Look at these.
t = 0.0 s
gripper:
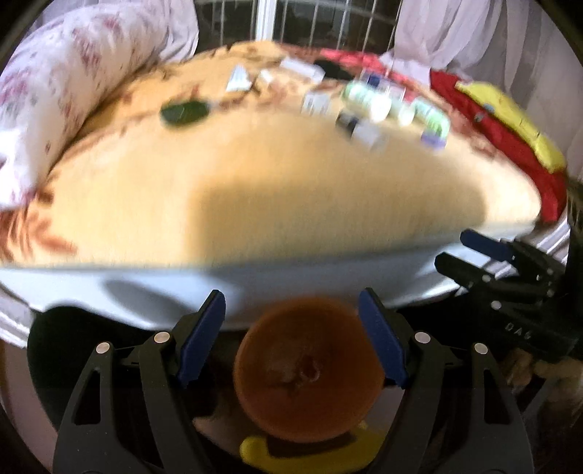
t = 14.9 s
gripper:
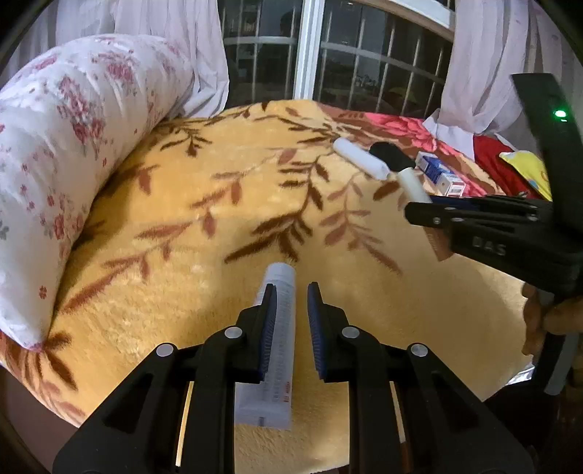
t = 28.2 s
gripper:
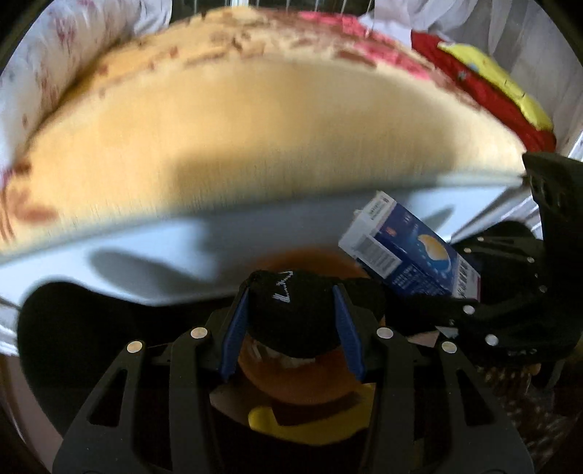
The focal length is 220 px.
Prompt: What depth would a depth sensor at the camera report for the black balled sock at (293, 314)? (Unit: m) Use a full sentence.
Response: Measured from the camera, the black balled sock at (293, 314) is 0.102 m away.

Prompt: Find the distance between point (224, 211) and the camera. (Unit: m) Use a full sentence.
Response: The estimated depth of point (224, 211) from the camera is 0.166 m.

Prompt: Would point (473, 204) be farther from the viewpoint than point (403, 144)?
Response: yes

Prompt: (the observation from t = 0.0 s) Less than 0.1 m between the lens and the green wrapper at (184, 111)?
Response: no

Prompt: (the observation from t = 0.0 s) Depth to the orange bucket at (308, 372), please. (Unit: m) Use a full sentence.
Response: The image puts the orange bucket at (308, 372) at a depth of 0.463 m.

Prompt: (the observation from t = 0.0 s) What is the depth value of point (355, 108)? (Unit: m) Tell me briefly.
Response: The scene depth at point (355, 108) is 0.319 m.

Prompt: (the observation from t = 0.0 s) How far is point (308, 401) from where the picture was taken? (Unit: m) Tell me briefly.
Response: Judging by eye, point (308, 401) is 0.379 m from the camera.

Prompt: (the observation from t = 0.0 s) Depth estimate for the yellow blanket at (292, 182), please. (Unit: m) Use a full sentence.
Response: The yellow blanket at (292, 182) lies at roughly 0.160 m from the camera.

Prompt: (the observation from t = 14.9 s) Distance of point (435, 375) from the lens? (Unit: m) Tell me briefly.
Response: The z-distance from the camera to point (435, 375) is 0.050 m.

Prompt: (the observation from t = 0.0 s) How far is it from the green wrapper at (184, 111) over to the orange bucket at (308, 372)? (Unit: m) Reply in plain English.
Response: Straight-line distance, the green wrapper at (184, 111) to the orange bucket at (308, 372): 0.548 m.

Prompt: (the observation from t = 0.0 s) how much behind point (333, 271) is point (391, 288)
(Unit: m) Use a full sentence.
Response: Relative to the camera, point (391, 288) is deeper than point (333, 271) by 0.146 m.

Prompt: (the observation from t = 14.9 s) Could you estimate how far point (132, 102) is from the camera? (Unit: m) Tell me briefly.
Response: Looking through the camera, point (132, 102) is about 0.215 m away.

